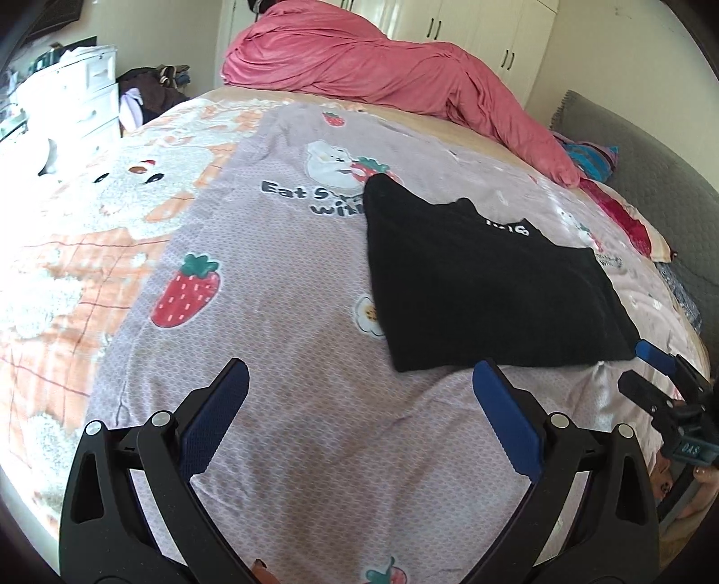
Could you check which is nearer to the camera, the spot at (146,389) or the spot at (330,287)? Answer in a sentence. Answer: Between the spot at (146,389) and the spot at (330,287), the lens is nearest to the spot at (146,389).
Could you check which is nearer to the camera, the spot at (213,311) or the spot at (264,267)? Answer in a sentence. Answer: Between the spot at (213,311) and the spot at (264,267), the lens is nearest to the spot at (213,311).
Could you check which is nearer to the camera, the spot at (284,430) or the spot at (396,240)? Answer in a sentence. Answer: Between the spot at (284,430) and the spot at (396,240), the lens is nearest to the spot at (284,430).
how far apart the spot at (264,267) and the spot at (396,240)
Answer in a sentence. Answer: The direct distance between the spot at (264,267) and the spot at (396,240) works out to 12.3 centimetres.
how far the spot at (330,287) from the spot at (146,389)
Answer in a sentence. Answer: The distance of the spot at (330,287) from the spot at (146,389) is about 15.8 centimetres.
